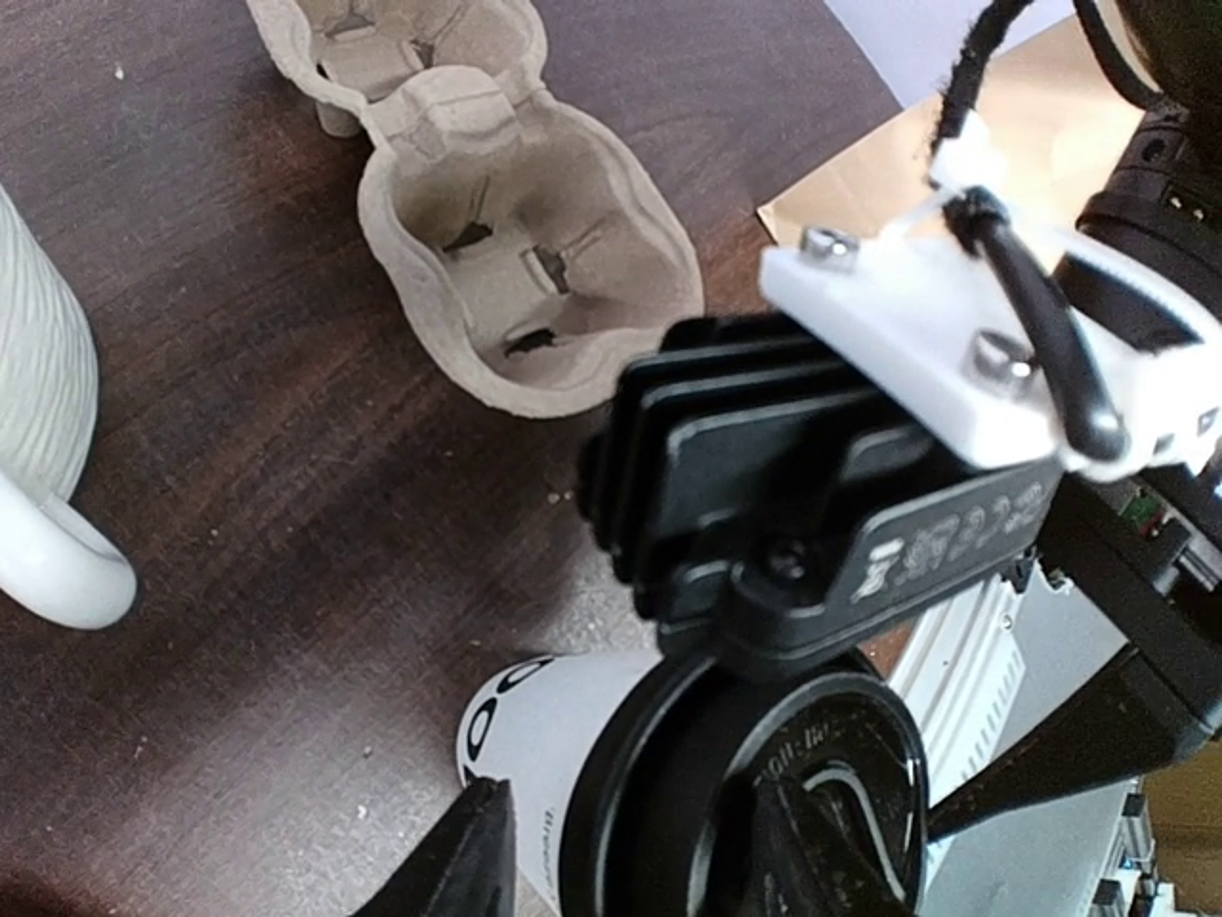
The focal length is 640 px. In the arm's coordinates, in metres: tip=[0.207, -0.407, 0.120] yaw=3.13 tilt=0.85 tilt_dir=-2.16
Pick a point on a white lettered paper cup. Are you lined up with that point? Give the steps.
White lettered paper cup: at (531, 726)
Spot straight below the gripper: (635, 810)
Error right in the picture: about 0.005 m (as if seen from straight overhead; perspective puts the point's pixel left of the landing spot)
Error up in the picture: about 0.007 m
Picture right, in the arm's axes = (cos(yaw), sin(yaw)) = (cos(3.13), sin(3.13)) = (-1.000, 0.012)
Picture up, in the arm's axes = (-sin(yaw), cos(yaw)) = (-0.012, -1.000)
Move = error right * picture right + error up * picture up = 0.005 * (-1.000, 0.012) + 0.007 * (-0.012, -1.000) = (-0.005, -0.007) m
Target = tip + move = (0.207, -0.407) + (-0.005, -0.007) = (0.202, -0.414) m
Distance to move = sqrt((-0.005)^2 + (-0.007)^2) = 0.009 m
Lined up (within 0.02 m)? 0.009 < 0.02, so yes
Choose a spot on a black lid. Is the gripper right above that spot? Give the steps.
Black lid: at (655, 845)
Spot straight below the gripper: (635, 810)
Error right in the picture: about 0.000 m
Error up in the picture: about -0.005 m
Picture right, in the arm's axes = (cos(yaw), sin(yaw)) = (cos(3.13), sin(3.13)) = (-1.000, 0.012)
Picture up, in the arm's axes = (-sin(yaw), cos(yaw)) = (-0.012, -1.000)
Move = error right * picture right + error up * picture up = 0.000 * (-1.000, 0.012) + (-0.005) * (-0.012, -1.000) = (0.000, 0.005) m
Target = tip + move = (0.207, -0.407) + (0.000, 0.005) = (0.207, -0.402) m
Distance to move = sqrt(0.000^2 + 0.005^2) = 0.005 m
Lined up (within 0.02 m)? 0.005 < 0.02, so yes
